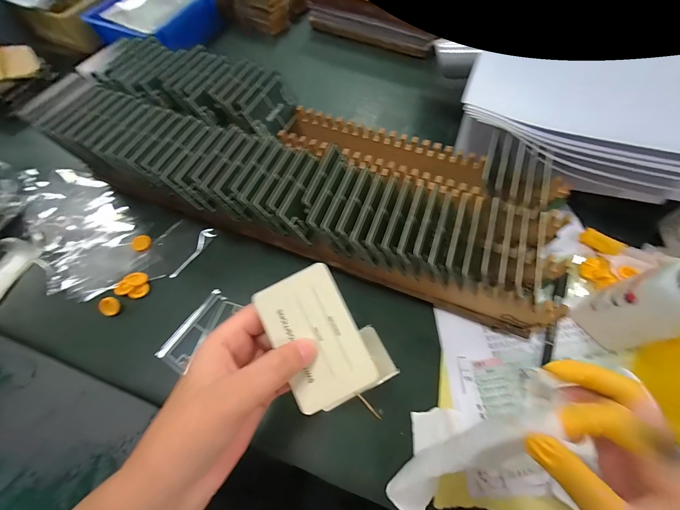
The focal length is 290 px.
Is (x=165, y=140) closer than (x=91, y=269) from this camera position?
Yes

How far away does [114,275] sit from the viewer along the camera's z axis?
0.346 meters

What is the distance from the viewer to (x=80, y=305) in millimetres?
329

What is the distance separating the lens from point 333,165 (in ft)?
0.941

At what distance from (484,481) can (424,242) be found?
234mm

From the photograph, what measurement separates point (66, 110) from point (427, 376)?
1.596ft

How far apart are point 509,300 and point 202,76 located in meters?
0.435

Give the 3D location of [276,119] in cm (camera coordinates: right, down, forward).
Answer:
(-7.9, -16.7, 35.2)

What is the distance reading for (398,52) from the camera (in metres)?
0.566

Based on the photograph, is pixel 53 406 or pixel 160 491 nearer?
pixel 160 491

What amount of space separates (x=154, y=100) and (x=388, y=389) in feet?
1.447

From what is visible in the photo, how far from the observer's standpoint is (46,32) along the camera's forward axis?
49.4cm

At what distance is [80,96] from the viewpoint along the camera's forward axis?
32.1cm

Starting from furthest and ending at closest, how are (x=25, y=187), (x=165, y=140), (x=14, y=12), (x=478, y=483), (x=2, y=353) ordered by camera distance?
(x=2, y=353) → (x=14, y=12) → (x=25, y=187) → (x=165, y=140) → (x=478, y=483)

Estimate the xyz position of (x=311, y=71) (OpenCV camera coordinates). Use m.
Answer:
(-0.052, -0.340, 0.528)

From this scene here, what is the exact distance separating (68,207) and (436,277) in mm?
493

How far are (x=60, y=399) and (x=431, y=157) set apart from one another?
133.5cm

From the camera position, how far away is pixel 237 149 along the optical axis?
0.294m

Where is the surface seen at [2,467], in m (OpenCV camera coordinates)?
(-1.025, 0.646, 0.869)

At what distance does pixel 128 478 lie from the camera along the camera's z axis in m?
0.160

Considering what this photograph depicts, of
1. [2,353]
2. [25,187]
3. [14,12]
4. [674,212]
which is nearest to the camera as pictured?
[674,212]

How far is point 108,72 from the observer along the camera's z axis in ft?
1.153
